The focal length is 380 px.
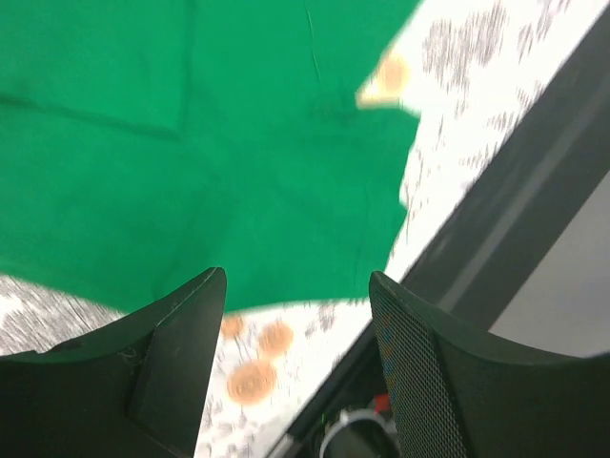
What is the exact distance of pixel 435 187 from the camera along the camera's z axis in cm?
30.2

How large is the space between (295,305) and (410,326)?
0.201 m

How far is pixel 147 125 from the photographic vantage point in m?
0.220

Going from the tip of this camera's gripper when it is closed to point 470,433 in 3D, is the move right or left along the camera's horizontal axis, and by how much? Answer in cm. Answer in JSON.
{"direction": "right", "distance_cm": 3.2}

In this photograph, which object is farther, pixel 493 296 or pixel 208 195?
pixel 493 296

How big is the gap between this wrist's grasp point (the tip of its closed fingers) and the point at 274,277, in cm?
12.8

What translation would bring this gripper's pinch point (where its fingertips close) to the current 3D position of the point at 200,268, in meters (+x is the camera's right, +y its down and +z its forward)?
(-0.065, 0.007, 0.107)

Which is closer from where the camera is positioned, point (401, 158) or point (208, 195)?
point (208, 195)

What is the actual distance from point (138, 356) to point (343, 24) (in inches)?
9.59

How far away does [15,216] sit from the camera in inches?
8.44

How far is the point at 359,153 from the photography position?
271mm

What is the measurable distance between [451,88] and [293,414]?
0.962ft

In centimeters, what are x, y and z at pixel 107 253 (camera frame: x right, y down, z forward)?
(-12.0, 1.3, 23.5)

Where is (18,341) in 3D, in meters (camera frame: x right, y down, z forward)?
(-0.176, 0.069, 0.233)

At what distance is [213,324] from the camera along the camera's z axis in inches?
5.26

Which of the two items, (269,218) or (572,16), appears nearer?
(269,218)

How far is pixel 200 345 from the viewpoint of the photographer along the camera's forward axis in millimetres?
116

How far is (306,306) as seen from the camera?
0.960ft

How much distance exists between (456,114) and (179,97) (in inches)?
8.12

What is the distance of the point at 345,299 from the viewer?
11.85 inches

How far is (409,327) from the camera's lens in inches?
3.73

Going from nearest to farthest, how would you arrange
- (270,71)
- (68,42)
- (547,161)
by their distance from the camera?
1. (68,42)
2. (270,71)
3. (547,161)

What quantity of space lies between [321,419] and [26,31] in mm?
337

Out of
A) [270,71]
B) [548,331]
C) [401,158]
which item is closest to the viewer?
[270,71]

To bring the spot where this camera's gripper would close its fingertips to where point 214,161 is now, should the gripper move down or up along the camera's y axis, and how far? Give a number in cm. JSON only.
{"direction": "up", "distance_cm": 6.3}

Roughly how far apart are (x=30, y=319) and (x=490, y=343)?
26.2 cm

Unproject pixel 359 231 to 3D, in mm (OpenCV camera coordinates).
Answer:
(48, -1, 287)
